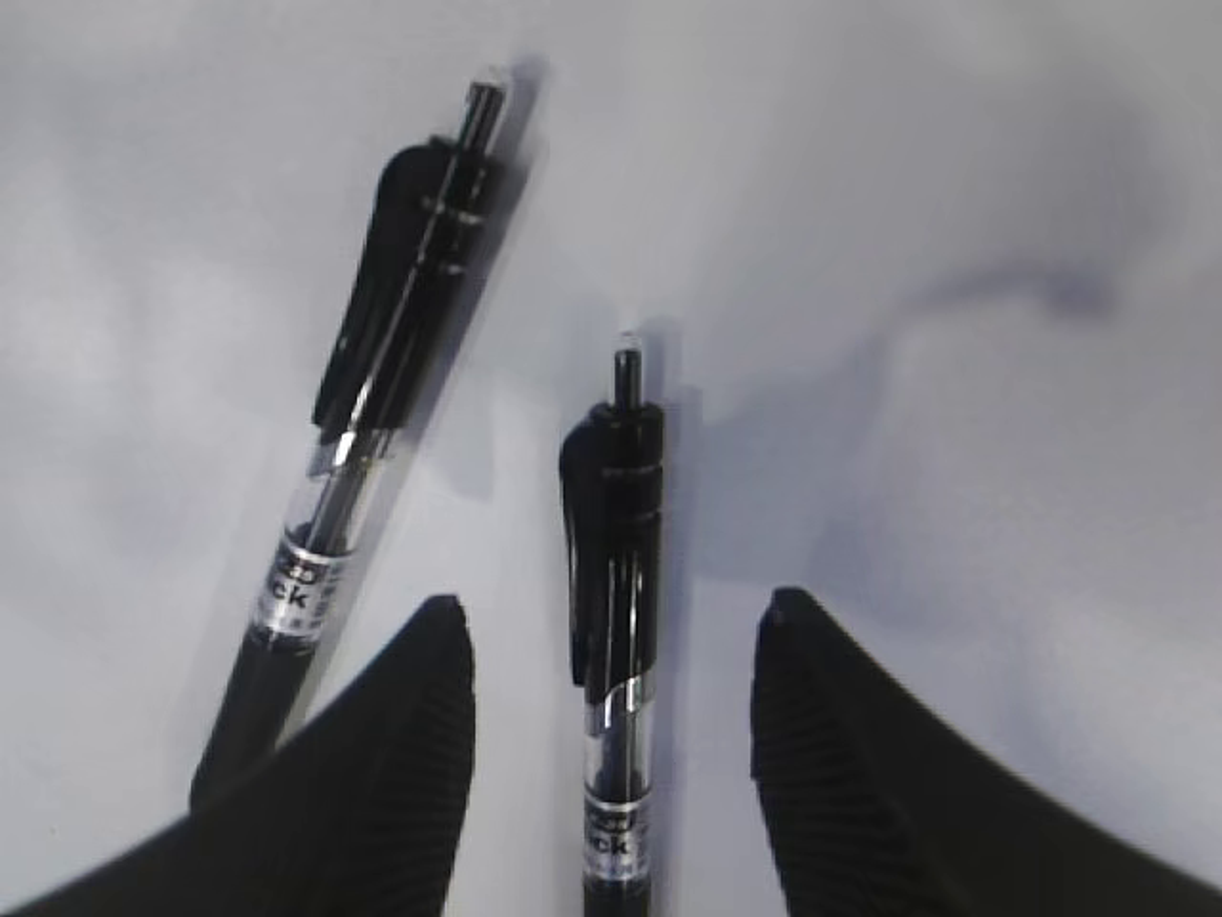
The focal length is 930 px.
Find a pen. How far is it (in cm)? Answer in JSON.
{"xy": [613, 449], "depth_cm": 13.9}
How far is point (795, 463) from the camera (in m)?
0.146
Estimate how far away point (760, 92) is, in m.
0.131
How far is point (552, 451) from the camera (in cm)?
15.0
